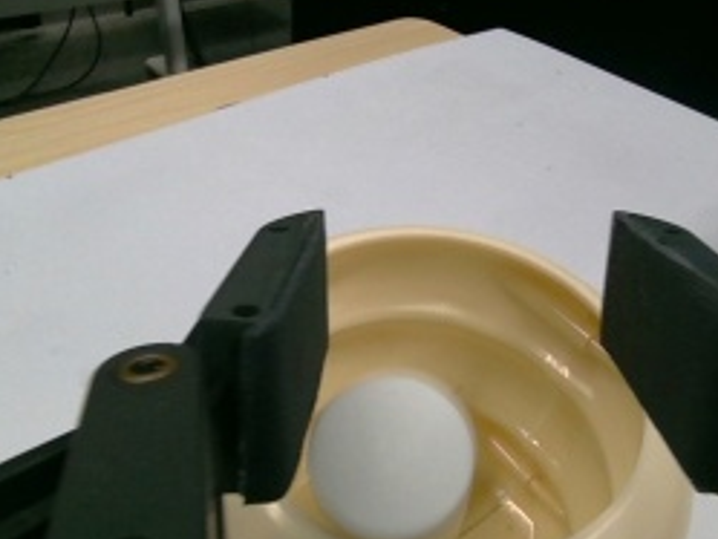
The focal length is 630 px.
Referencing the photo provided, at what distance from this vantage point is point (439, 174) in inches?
13.52

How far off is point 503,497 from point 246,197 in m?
0.194

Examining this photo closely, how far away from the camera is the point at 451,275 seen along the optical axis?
0.520 feet

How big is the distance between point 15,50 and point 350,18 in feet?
3.631

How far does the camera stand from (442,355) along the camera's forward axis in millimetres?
170

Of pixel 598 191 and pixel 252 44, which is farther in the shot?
pixel 252 44

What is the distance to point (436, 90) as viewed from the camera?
41.7 centimetres

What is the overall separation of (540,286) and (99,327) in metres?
0.175

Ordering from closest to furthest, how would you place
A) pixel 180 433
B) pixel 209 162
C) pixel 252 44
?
pixel 180 433, pixel 209 162, pixel 252 44

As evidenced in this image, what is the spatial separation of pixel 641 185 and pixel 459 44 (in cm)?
20.1

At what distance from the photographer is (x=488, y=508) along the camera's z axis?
0.190 m

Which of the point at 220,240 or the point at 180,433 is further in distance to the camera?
the point at 220,240

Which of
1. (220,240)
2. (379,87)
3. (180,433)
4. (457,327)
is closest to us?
(180,433)

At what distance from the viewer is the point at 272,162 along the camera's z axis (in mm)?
340

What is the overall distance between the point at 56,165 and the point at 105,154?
24 millimetres

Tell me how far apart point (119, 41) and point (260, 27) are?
42.8 cm

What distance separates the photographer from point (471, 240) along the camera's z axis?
15.4 cm

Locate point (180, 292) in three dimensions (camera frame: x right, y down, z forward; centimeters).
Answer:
(-7.3, 0.9, 26.6)

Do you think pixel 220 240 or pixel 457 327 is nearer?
pixel 457 327

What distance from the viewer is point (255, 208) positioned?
31.0cm

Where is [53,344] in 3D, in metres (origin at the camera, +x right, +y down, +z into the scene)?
(-0.112, 0.027, 0.243)

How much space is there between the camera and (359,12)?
4.060 feet

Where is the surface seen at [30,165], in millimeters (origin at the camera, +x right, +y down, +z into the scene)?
(-179, -57, 361)
